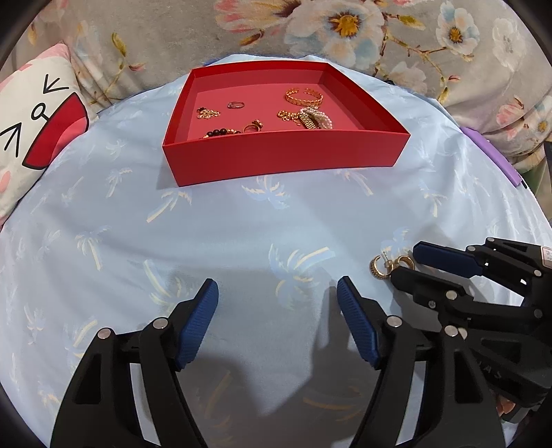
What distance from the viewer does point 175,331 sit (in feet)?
0.23

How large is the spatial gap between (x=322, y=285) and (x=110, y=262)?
0.16 meters

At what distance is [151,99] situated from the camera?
31.4cm

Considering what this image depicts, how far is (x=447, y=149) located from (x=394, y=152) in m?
0.21

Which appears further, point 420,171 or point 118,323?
point 420,171

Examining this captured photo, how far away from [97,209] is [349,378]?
0.26 meters

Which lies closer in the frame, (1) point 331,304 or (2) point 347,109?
(1) point 331,304

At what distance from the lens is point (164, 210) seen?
0.535 feet

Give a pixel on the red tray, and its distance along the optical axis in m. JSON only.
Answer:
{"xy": [286, 162], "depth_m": 0.186}

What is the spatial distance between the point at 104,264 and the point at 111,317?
0.145 feet

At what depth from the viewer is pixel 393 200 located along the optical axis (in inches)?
7.10

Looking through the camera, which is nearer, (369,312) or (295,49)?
(369,312)

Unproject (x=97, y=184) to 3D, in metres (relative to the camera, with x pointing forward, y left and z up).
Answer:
(0.185, 0.216, 0.047)

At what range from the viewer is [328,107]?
28.4 cm

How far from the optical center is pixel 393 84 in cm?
38.7

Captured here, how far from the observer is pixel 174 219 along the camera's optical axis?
0.16 metres

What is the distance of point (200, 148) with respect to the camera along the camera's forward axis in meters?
0.15

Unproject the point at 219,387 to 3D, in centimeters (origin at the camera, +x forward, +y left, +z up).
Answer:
(8.4, 3.0, -8.7)
